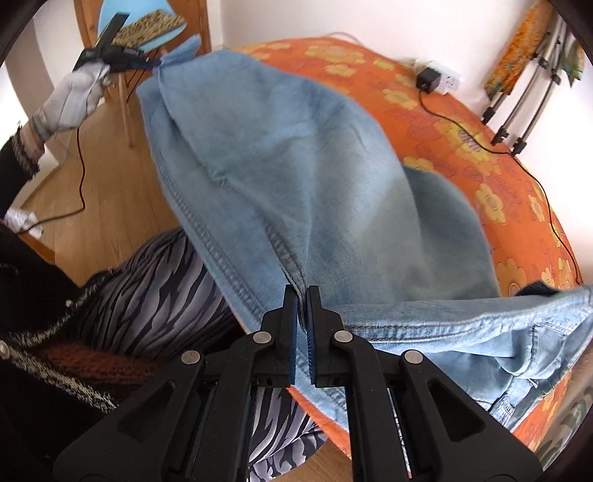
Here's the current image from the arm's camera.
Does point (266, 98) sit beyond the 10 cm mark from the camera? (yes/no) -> Yes
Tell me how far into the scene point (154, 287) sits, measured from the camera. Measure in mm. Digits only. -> 209
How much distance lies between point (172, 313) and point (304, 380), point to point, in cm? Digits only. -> 15.5
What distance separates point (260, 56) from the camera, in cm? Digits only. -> 43.0
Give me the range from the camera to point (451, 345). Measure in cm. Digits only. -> 11.4
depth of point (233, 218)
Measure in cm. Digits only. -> 19.9
